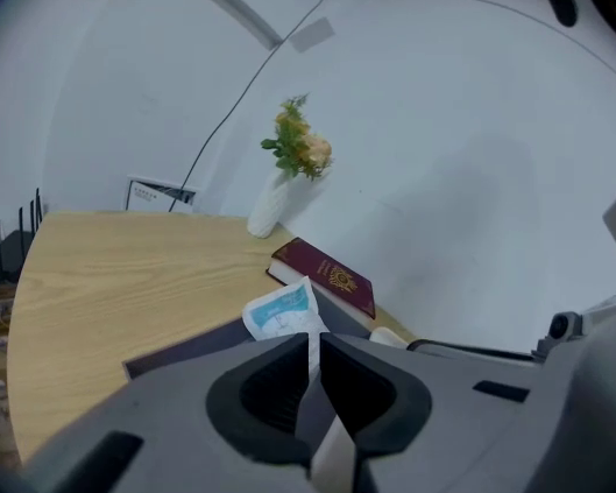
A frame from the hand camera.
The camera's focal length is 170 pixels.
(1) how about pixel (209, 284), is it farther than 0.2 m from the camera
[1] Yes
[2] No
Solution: [1]
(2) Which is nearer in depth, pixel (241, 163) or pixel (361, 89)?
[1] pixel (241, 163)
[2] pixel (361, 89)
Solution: [2]
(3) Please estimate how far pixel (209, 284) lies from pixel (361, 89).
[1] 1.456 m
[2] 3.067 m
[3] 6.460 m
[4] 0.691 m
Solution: [4]
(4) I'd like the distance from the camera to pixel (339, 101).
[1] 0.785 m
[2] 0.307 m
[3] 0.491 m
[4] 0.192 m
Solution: [3]
